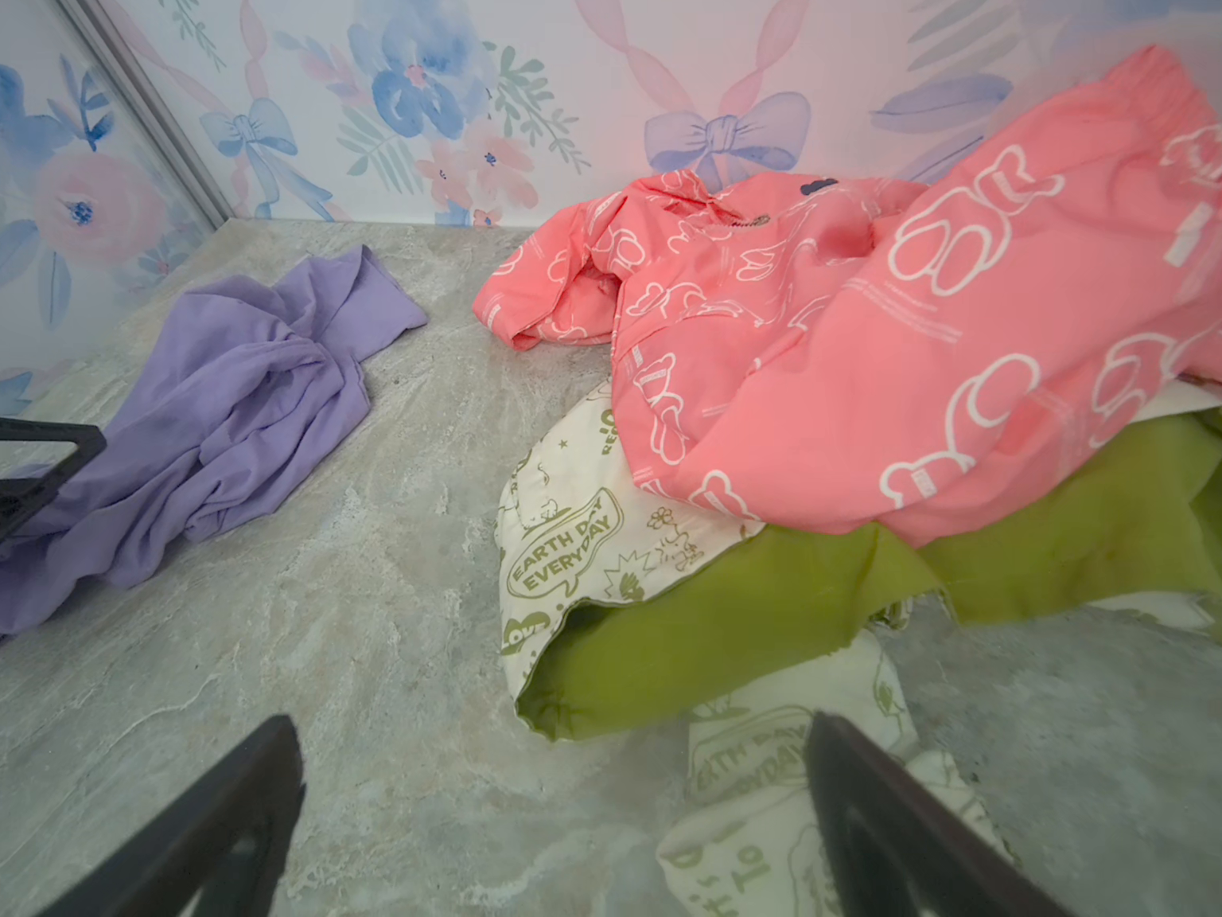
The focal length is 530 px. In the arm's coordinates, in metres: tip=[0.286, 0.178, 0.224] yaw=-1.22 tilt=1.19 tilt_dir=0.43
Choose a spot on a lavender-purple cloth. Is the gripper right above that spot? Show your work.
Lavender-purple cloth: pixel (248, 397)
Going straight down, the gripper lands at: (629, 861)
Offset right in the picture ≈ -0.283 m
Offset up in the picture ≈ 0.293 m
Picture right, in the arm's axes = (cos(yaw), sin(yaw)) = (cos(-1.22), sin(-1.22)) = (0.344, -0.939)
Picture up, in the arm's axes = (-sin(yaw), cos(yaw)) = (0.939, 0.344)
Move = offset right × picture right + offset up × picture up = -0.283 × (0.344, -0.939) + 0.293 × (0.939, 0.344) = (0.178, 0.367) m
Target = tip + move = (0.286, 0.178) + (0.178, 0.367) = (0.464, 0.545) m
Distance to move = √(0.178² + 0.367²) = 0.408 m
Lined up (within 0.02 m)? 0.408 ≥ 0.02, so no
